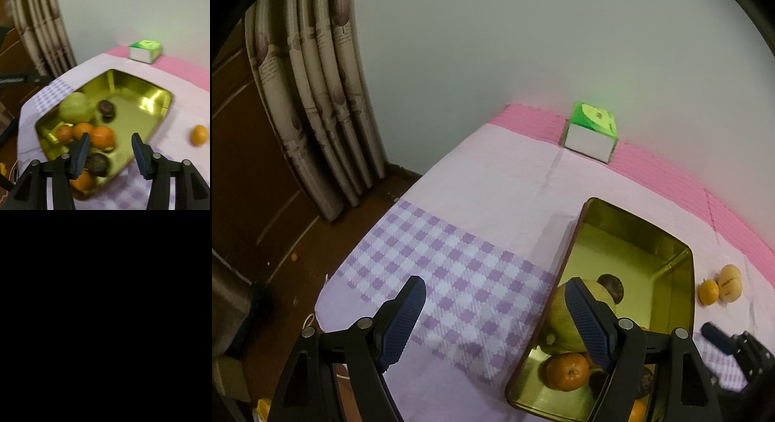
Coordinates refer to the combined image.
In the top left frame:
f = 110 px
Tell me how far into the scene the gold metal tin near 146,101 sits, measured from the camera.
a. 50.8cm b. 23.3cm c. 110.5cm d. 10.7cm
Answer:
b. 23.3cm
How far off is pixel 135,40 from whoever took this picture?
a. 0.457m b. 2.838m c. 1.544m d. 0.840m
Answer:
a. 0.457m
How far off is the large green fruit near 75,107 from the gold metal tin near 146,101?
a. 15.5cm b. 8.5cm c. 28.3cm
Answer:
a. 15.5cm
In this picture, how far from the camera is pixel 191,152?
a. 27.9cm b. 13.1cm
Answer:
b. 13.1cm
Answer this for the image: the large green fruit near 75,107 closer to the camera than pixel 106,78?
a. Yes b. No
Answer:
a. Yes
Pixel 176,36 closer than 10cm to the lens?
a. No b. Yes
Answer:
a. No
